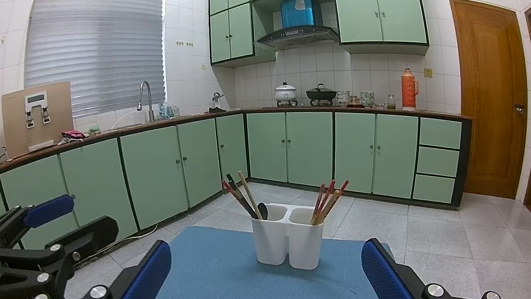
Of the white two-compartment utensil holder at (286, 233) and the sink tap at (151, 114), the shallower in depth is the white two-compartment utensil holder.
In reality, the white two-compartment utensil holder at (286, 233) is 140 mm wide.
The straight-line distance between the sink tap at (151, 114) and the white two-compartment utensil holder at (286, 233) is 1841 mm.
